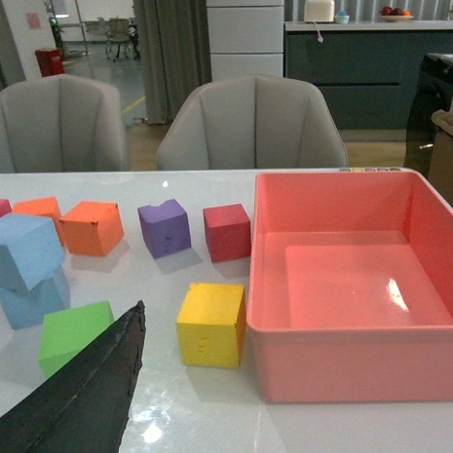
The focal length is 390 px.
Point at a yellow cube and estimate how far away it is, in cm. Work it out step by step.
Location: (210, 322)
Edge pixels: (210, 283), (210, 366)
Size in the image = 366 − 283 = 83 px
Real size ≈ 8.7 cm
Distance from the camera = focal length × real size / size in the image = 390 × 8.7 / 83 = 40.9 cm
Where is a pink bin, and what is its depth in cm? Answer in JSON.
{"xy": [375, 356], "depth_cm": 32.8}
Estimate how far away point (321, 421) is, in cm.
35.7
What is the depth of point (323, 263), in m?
0.561
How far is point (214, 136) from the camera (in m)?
1.055
